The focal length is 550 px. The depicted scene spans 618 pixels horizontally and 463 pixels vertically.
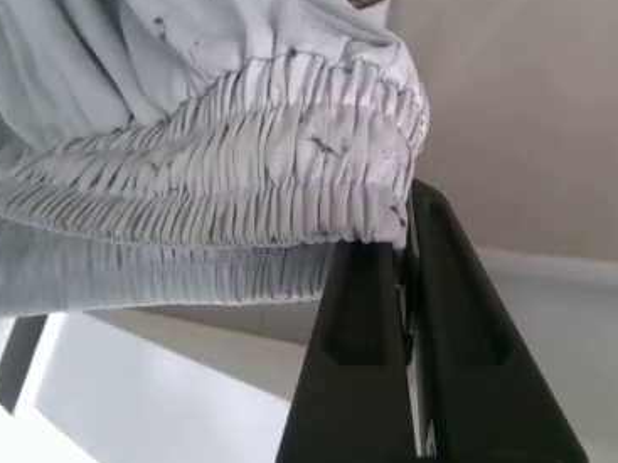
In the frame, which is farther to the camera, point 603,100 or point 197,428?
point 603,100

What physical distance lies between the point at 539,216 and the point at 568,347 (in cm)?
22.4

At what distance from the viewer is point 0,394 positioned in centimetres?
69.9

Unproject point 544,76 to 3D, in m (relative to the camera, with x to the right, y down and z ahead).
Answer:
(0.435, -0.287, 0.957)

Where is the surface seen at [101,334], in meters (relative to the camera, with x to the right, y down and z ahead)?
(-0.224, 0.111, 0.611)

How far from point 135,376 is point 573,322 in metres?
0.665

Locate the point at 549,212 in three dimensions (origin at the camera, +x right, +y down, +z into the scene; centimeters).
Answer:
(41.5, -3.3, 90.4)

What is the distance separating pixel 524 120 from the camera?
38.05 inches

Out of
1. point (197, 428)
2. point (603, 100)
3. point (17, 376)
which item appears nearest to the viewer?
point (197, 428)

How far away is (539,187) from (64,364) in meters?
0.774

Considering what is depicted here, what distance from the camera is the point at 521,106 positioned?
3.197 ft

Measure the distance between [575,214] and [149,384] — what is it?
27.84 inches

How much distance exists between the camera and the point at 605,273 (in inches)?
32.66

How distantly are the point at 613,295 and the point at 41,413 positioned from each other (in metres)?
0.811

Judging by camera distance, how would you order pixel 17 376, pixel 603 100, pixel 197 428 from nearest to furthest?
pixel 197 428 → pixel 17 376 → pixel 603 100

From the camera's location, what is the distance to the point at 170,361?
20.81 inches

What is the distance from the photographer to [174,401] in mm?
516

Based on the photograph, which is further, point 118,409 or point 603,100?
point 603,100

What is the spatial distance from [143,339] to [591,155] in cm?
75.3

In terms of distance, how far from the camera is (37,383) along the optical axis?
0.668m

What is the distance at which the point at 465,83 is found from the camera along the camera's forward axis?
1.061m

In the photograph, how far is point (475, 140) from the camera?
1.021 meters
